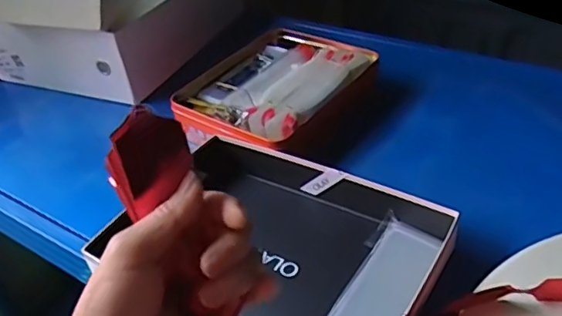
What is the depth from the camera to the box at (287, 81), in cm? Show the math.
Edge pixels: (192, 147), (348, 43)
True size parallel to the image plane ≈ 26.0 cm
Size in pixels = √((348 − 192)² + (147 − 43)²) = 187 px
Focal length ≈ 560 px
Distance = focal length × true size ÷ size in pixels = 560 × 26.0 ÷ 187 = 77.9 cm
